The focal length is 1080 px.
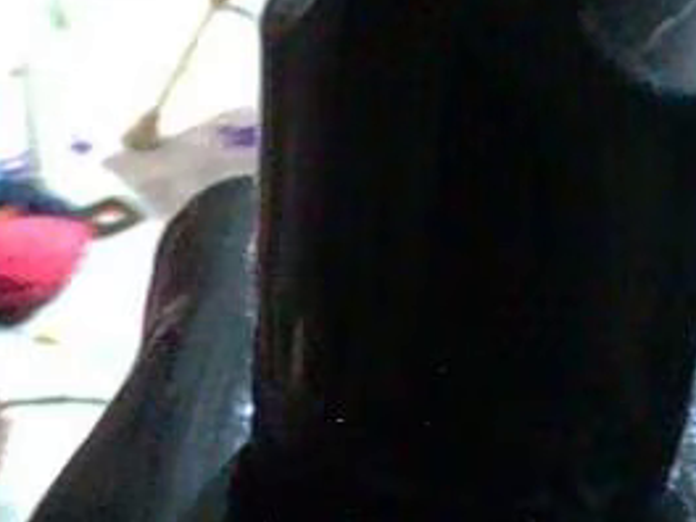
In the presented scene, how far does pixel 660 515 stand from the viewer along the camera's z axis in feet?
0.202

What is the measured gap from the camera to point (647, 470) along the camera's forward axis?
0.193 feet

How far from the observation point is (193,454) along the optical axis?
2.45 inches

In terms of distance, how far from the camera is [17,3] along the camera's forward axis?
1.194 m

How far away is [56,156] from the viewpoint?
143.3 centimetres

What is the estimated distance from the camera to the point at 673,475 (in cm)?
6.3

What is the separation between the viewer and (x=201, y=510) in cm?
6.0
